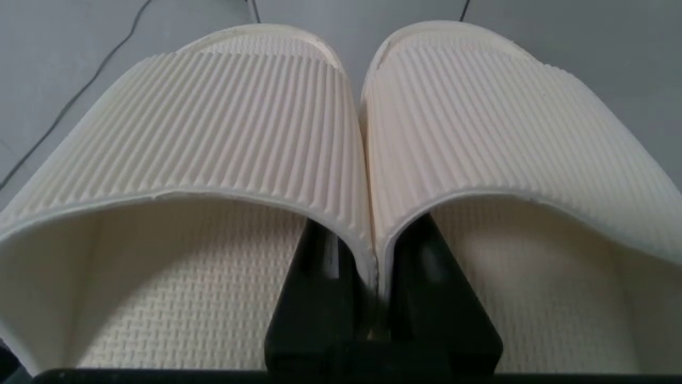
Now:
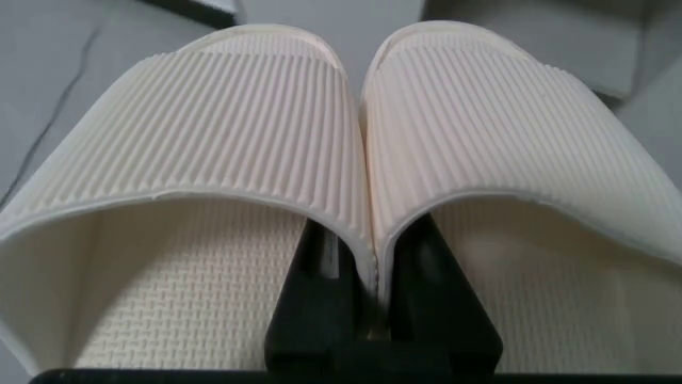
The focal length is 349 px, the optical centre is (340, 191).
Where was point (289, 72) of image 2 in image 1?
moved
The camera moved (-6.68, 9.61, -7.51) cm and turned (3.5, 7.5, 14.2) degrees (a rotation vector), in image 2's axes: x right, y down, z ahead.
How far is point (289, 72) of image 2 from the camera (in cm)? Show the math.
Same point in image 1: it moved, so can't triangulate
Depth ≈ 12.4 cm
